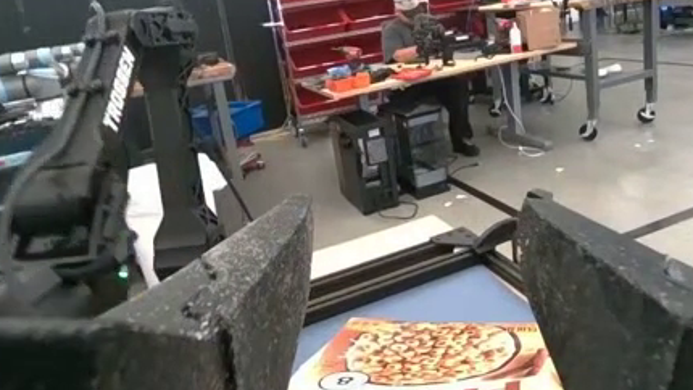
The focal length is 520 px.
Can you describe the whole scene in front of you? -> Two dark gripper jaws frame the view, with a box showing a bowl of cereal between them on a bluish surface, and a black robot arm stands to the left. Behind them is a workshop with a person at a cluttered workbench, red shelving, two black machines on the floor and a wheeled table.
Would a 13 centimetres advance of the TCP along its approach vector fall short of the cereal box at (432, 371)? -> yes
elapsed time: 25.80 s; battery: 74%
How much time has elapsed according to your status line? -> 25.80 s
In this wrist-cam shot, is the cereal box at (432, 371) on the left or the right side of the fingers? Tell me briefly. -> Confirmed: right.
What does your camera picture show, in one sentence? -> It shows my gripper jaws above a box with cereal pictured on it, with another robot arm and a busy workshop in the background.
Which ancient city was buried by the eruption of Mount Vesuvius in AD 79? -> The Roman city of Pompeii was buried by that eruption.
